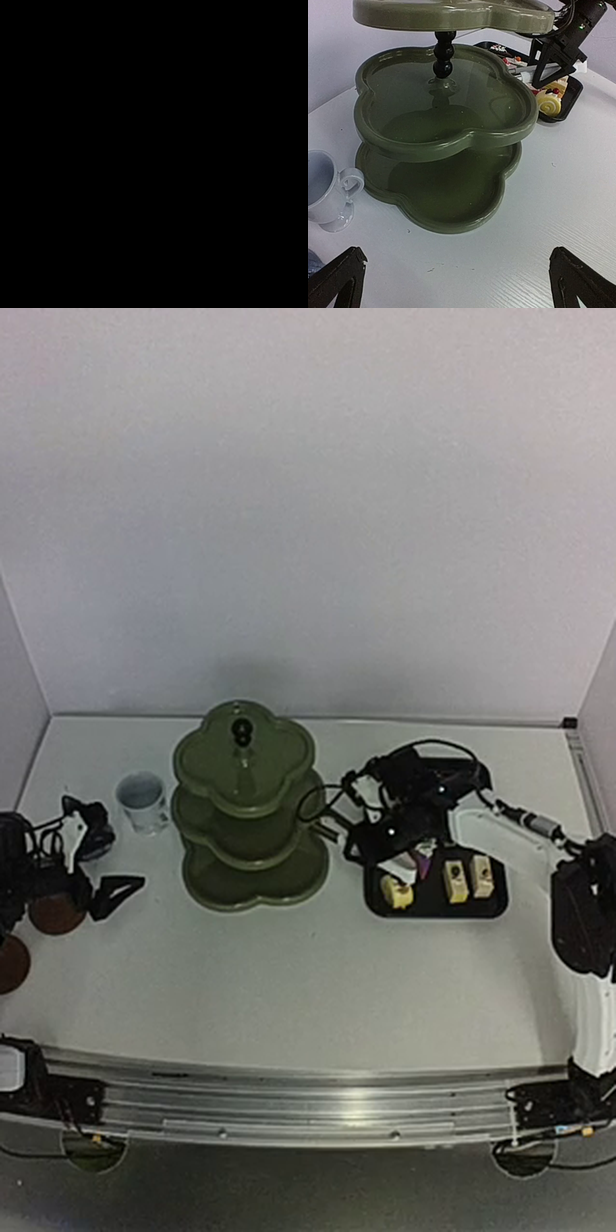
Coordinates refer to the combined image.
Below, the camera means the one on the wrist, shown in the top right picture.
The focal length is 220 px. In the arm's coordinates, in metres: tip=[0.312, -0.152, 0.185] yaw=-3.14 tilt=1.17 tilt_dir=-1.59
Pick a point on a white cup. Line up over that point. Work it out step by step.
White cup: pixel (313, 188)
Spot straight below the gripper: (451, 292)
Gap right in the picture ≈ -0.197 m
Gap up in the picture ≈ 0.109 m
Picture right, in the arm's axes = (cos(yaw), sin(yaw)) = (cos(-3.14), sin(-3.14)) = (-1.000, -0.002)
Picture up, in the arm's axes = (-sin(yaw), cos(yaw)) = (0.002, -1.000)
Move = gap right · picture right + gap up · picture up = -0.197 · (-1.000, -0.002) + 0.109 · (0.002, -1.000) = (0.197, -0.109) m
Target = tip + move = (0.312, -0.152) + (0.197, -0.109) = (0.509, -0.261) m
Distance to move = √(0.197² + (-0.109)²) = 0.225 m
Lined up to begin with (within 0.02 m)? 0.225 ≥ 0.02, so no
